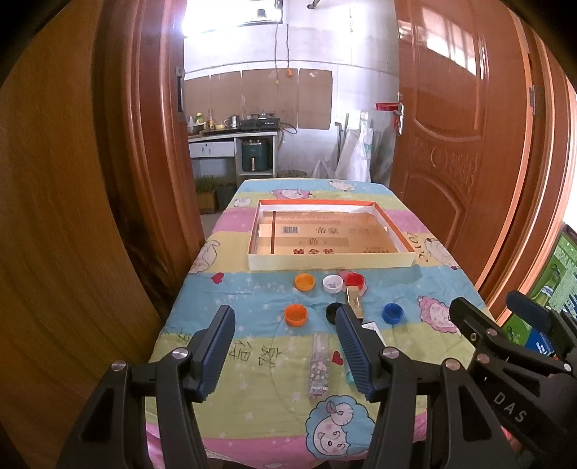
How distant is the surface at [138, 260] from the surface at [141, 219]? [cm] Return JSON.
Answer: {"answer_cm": 6.0}
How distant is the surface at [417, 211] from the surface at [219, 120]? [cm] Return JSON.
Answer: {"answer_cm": 203.0}
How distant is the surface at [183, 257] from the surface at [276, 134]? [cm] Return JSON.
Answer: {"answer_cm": 152.4}
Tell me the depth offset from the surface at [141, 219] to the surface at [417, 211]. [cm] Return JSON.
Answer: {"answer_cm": 65.1}
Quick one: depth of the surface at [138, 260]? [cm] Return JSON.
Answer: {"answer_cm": 25.2}
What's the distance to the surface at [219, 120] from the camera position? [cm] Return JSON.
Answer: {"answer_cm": 192.7}
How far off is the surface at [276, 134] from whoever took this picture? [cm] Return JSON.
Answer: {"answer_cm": 156.4}
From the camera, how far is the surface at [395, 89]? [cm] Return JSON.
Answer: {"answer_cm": 166.0}
